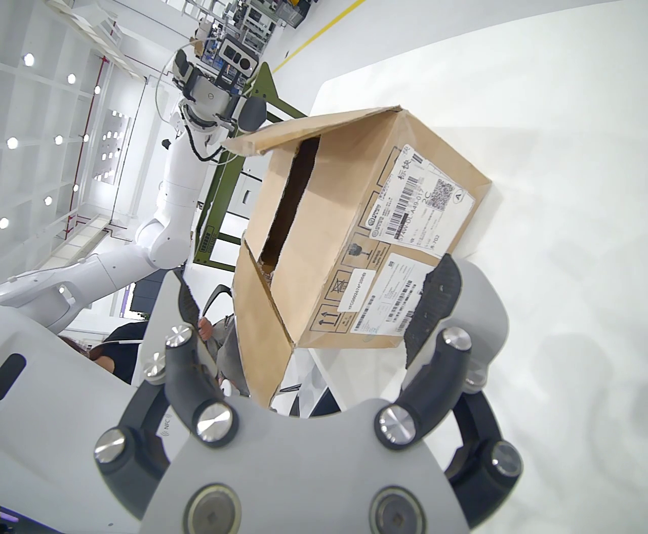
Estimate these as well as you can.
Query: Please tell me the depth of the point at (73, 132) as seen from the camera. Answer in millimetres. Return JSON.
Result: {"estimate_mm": 4785}
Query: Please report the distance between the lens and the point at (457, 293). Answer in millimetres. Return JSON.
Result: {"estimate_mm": 77}
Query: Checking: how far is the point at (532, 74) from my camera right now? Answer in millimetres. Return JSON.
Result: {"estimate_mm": 238}
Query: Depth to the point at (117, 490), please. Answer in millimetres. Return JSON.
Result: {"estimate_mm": 49}
